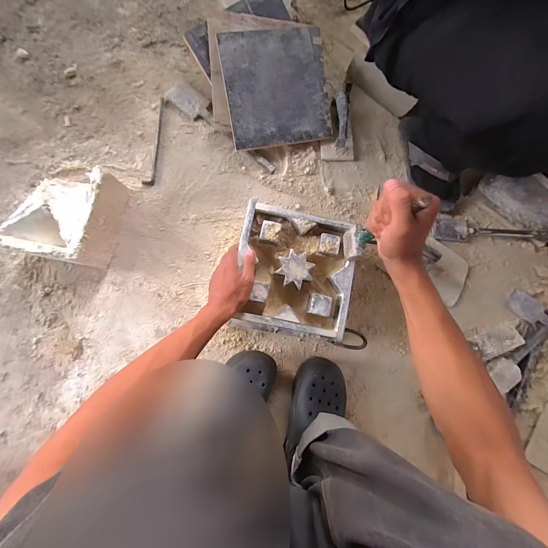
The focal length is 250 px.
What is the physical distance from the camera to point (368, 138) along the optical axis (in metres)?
0.677

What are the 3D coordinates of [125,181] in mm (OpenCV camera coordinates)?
(-360, -224, 612)

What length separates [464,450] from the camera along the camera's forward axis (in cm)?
29.0

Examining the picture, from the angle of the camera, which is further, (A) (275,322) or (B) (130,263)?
(B) (130,263)

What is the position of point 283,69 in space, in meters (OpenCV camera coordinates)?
(0.024, -0.485, 0.598)

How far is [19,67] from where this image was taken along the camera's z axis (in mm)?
635

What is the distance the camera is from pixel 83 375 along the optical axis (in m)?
0.548

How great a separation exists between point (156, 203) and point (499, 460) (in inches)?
28.32

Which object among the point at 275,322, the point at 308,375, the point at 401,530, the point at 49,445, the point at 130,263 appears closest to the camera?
the point at 401,530

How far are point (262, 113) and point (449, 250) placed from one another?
58.6 centimetres

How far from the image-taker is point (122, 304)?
0.575 metres

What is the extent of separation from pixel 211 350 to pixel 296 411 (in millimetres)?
226

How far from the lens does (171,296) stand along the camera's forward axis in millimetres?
583

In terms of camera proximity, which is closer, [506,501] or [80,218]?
[506,501]

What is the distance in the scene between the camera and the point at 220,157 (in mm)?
640

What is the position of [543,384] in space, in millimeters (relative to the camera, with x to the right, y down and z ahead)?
(708, 289, 662)

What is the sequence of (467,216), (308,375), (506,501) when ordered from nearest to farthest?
1. (506,501)
2. (308,375)
3. (467,216)

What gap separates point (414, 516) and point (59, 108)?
39.00 inches

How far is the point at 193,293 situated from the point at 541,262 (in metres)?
0.922

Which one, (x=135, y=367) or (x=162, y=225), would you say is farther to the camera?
(x=162, y=225)

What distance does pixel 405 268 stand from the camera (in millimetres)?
307

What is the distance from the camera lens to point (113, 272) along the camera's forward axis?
1.924 feet

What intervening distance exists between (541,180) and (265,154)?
64.9 cm
